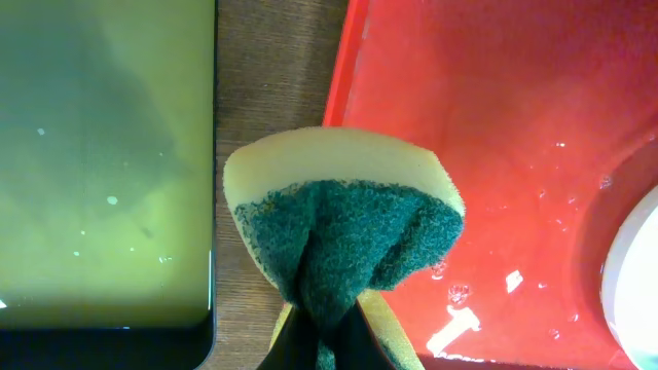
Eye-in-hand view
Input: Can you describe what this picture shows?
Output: A dark gripper at the bottom edge is pinching a folded teal and cream cloth-like item above a wooden surface, with a green tray-like object on the left and a red one on the right.
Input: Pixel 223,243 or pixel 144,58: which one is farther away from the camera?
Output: Pixel 223,243.
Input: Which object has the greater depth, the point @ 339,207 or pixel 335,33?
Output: Pixel 335,33.
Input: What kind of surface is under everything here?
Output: It looks like a brown wooden surface with visible grain.
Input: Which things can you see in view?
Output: I can see a soft teal and cream item, a green tray-like object with a dark rim, a red tray-like object, part of a white rounded object, and the tips of my gripper.
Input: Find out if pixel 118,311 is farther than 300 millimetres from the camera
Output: No.
